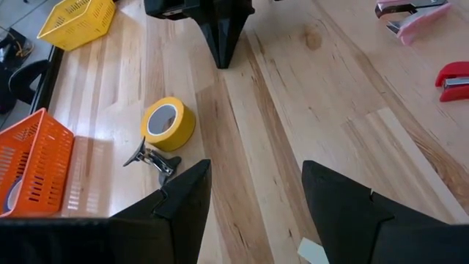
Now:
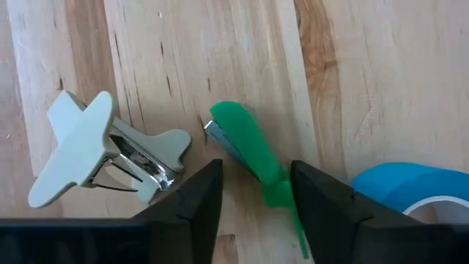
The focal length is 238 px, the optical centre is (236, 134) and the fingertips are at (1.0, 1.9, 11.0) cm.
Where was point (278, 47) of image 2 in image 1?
[428, 188]
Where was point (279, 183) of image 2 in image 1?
out of view
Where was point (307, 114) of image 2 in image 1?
out of view
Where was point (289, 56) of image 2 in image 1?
[440, 194]
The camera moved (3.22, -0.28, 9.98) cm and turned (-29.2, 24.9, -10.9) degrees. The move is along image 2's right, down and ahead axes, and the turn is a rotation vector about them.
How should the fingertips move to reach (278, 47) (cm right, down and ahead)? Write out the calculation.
In image 1: (428, 188)
Lens distortion: small, but the point shifts too little to triangulate reliably
Depth ≈ 10.6 cm
Right of the camera = (x − centre x) × depth / focal length = (278 − 236) × 10.6 / 238 = 1.9 cm
Down from the camera = (y − centre y) × depth / focal length = (47 − 134) × 10.6 / 238 = -3.9 cm
From the fingertips = (right, down, depth) − fingertips = (1.9, -3.9, 10.6) − (1.0, 1.9, 11.0) = (0.9, -5.8, -0.4) cm
Is that point where the fingertips would close? no
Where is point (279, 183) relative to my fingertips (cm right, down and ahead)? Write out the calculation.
In image 1: out of view, so can't triangulate
Depth ≈ 9.7 cm
Right of the camera = (x − centre x) × depth / focal length = (279 − 236) × 9.7 / 238 = 1.8 cm
Down from the camera = (y − centre y) × depth / focal length = (183 − 134) × 9.7 / 238 = 2.0 cm
From the fingertips = (right, down, depth) − fingertips = (1.8, 2.0, 9.7) − (1.0, 1.9, 11.0) = (0.8, 0.1, -1.3) cm
Is that point where the fingertips would close? yes
